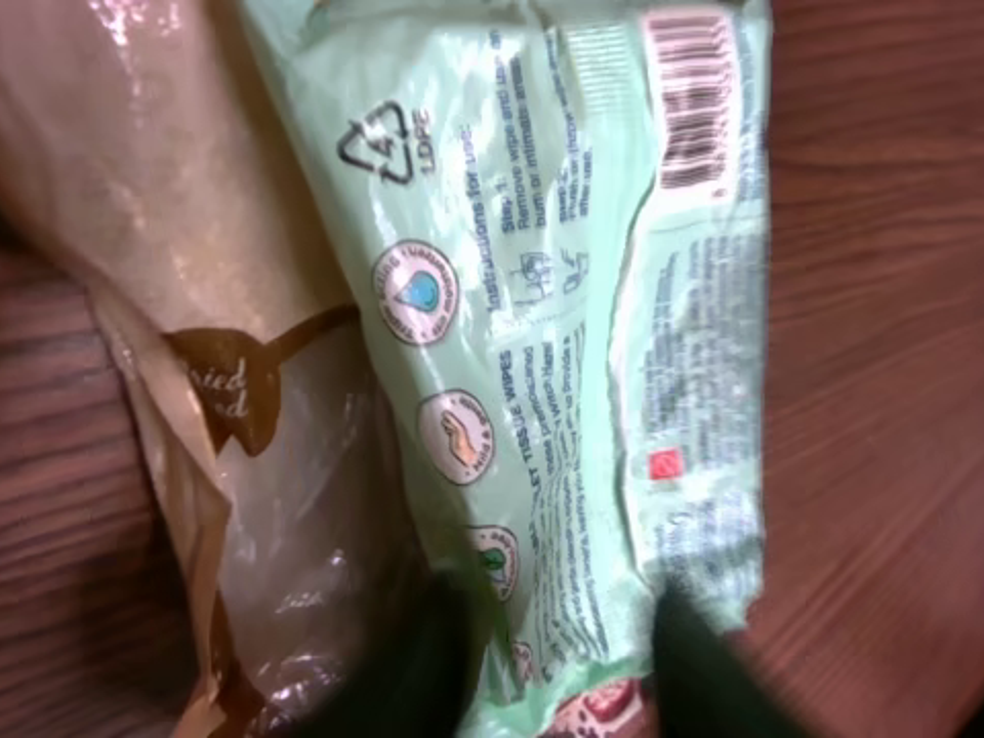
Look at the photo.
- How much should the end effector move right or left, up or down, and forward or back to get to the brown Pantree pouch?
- left by 2.1 inches, then up by 2.6 inches, then forward by 0.6 inches
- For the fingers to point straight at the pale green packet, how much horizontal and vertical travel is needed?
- left by 0.0 inches, then up by 2.5 inches
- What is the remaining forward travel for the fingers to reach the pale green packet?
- 0.6 inches
